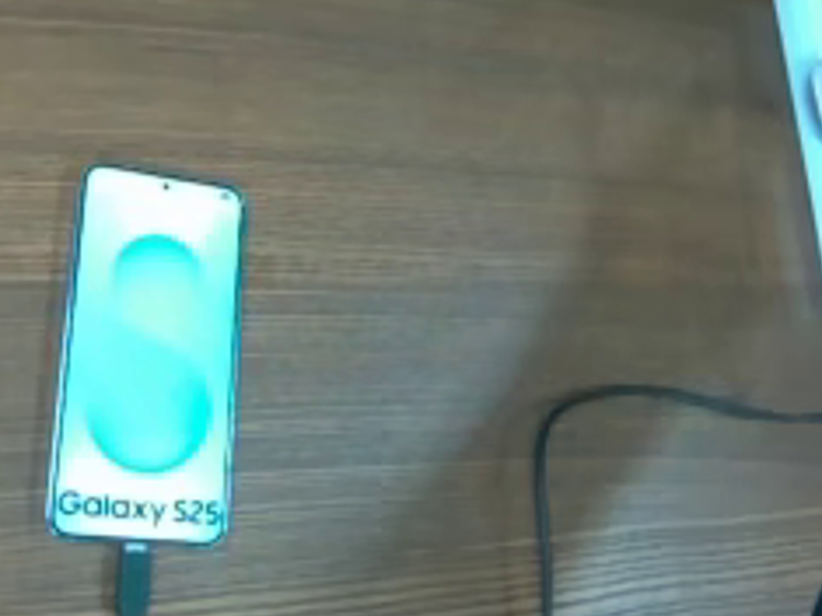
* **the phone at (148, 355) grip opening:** 6.8 centimetres
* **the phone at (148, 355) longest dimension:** 14.4 centimetres
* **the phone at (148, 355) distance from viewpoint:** 44.4 centimetres
